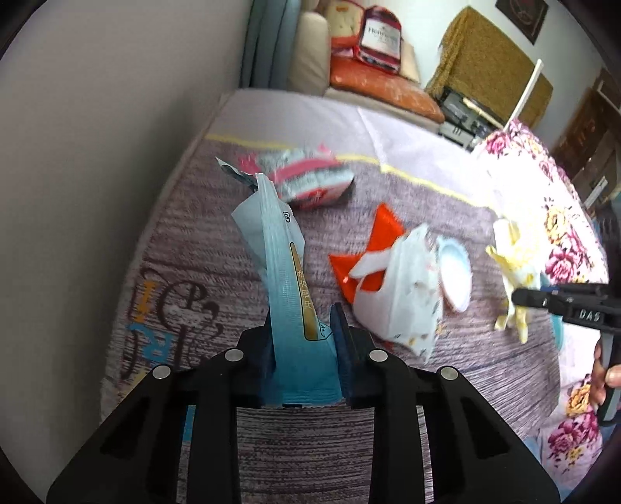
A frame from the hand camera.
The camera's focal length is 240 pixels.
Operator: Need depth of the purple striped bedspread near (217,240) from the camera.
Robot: 19.1 centimetres
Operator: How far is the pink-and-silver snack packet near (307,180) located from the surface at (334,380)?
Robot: 16.1 centimetres
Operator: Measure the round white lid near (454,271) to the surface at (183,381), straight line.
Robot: 23.9 centimetres
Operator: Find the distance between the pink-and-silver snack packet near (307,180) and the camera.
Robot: 20.0 centimetres
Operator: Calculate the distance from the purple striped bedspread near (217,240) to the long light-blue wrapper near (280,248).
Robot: 11.1 centimetres
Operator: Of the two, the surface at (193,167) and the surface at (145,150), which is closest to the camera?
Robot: the surface at (193,167)
